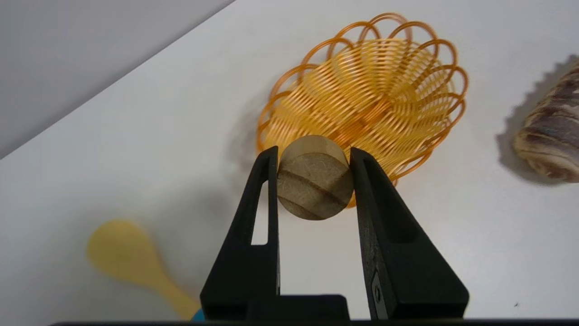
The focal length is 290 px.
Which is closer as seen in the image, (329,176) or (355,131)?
(329,176)

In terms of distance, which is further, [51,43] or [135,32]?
[135,32]

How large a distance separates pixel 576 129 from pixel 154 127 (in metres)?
0.357

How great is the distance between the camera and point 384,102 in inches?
10.13

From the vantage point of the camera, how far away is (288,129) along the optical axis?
0.749ft

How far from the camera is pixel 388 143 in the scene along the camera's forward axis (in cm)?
23.9

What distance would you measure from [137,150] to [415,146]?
24.2cm

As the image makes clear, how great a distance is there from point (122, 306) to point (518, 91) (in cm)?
40.6

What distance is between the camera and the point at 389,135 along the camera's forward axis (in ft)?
0.797

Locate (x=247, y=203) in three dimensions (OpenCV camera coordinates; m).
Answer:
(-0.012, 0.012, 0.087)

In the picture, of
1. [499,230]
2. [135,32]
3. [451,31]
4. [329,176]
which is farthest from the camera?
[451,31]

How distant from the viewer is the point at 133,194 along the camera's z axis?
0.841ft

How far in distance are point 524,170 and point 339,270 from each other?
190 millimetres

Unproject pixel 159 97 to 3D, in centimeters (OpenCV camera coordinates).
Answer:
(-12.7, -6.6, 28.6)

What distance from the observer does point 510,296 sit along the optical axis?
0.228 meters

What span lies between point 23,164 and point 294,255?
259 millimetres

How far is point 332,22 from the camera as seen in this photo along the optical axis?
0.310m

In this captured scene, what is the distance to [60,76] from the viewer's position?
250 mm

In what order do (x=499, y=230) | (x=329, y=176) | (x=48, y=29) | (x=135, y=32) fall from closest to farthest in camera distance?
(x=329, y=176)
(x=48, y=29)
(x=499, y=230)
(x=135, y=32)

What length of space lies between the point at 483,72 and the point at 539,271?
7.43 inches

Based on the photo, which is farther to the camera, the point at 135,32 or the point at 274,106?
the point at 135,32

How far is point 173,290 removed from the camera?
230 millimetres

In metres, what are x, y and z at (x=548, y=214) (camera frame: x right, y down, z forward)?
(0.221, 0.043, 0.247)
